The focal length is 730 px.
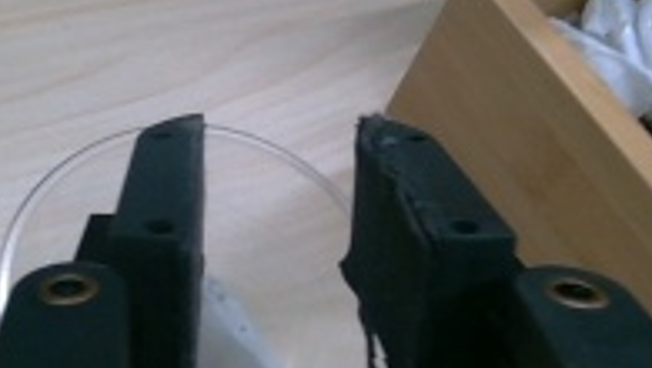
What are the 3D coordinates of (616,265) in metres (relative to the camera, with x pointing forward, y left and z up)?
(0.217, -0.080, -0.022)

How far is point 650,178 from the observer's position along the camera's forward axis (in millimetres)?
202

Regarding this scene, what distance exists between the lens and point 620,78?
224 mm

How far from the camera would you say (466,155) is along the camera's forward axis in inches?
10.16

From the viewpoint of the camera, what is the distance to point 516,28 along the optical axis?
22.4 centimetres

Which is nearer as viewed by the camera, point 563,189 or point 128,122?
point 563,189

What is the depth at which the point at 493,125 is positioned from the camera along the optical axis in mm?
243

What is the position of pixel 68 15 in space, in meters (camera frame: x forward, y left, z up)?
(0.275, 0.102, 0.067)

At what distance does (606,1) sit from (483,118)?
5.3 cm

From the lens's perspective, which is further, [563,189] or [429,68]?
[429,68]

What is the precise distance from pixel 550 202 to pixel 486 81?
4.2cm

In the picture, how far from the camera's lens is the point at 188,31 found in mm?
288

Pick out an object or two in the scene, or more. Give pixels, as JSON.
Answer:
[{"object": "glass", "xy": [279, 259]}]

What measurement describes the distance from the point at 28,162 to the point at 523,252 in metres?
0.17

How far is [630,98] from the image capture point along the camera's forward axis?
0.740 ft

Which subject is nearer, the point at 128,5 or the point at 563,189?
the point at 563,189

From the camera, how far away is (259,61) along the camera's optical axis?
0.950ft
